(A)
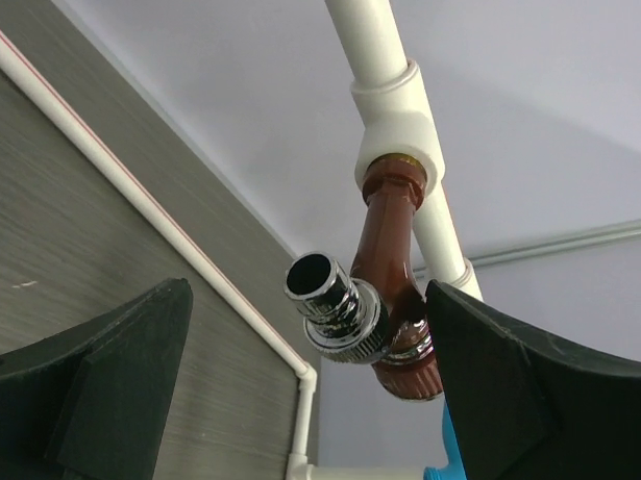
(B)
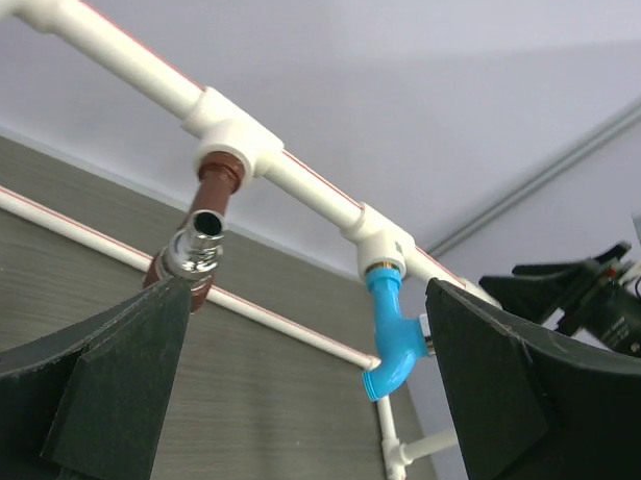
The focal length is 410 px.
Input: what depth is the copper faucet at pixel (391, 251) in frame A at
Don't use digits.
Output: fifteen centimetres
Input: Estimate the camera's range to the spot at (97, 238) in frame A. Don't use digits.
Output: forty-seven centimetres
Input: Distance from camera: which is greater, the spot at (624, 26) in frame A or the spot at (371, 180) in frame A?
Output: the spot at (624, 26) in frame A
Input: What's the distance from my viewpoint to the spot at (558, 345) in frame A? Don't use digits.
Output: nine centimetres
